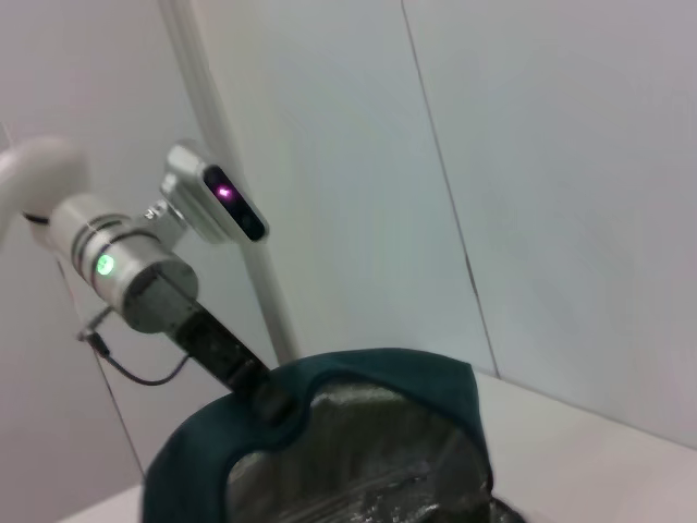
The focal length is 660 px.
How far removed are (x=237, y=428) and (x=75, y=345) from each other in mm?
1186

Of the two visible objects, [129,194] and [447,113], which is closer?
[447,113]

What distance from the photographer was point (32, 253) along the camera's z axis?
1369mm

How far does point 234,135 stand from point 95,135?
0.34 m

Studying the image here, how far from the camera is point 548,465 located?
0.57 m

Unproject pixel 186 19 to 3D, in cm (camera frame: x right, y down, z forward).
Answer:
(-32.6, -47.1, 128.1)

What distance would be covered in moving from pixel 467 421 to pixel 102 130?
3.894ft

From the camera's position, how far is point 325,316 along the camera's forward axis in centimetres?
111.5

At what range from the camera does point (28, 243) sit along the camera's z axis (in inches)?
53.77

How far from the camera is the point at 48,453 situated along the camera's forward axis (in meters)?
1.44

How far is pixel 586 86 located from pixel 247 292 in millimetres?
1041

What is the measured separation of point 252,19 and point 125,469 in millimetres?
1031

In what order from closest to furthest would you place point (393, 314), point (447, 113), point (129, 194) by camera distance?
point (447, 113) → point (393, 314) → point (129, 194)

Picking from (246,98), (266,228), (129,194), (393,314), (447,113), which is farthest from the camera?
(129,194)

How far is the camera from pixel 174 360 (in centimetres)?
145.2

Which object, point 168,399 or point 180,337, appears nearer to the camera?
point 180,337

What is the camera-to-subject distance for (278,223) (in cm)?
115.4

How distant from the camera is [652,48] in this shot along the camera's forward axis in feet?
1.47

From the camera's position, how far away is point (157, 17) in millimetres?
1322

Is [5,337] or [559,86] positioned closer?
[559,86]

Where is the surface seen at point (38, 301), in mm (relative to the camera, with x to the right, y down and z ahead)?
(-662, 79, 1388)

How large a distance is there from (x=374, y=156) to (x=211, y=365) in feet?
1.54

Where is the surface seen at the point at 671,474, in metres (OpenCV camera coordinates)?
(0.247, 0.165, 0.521)
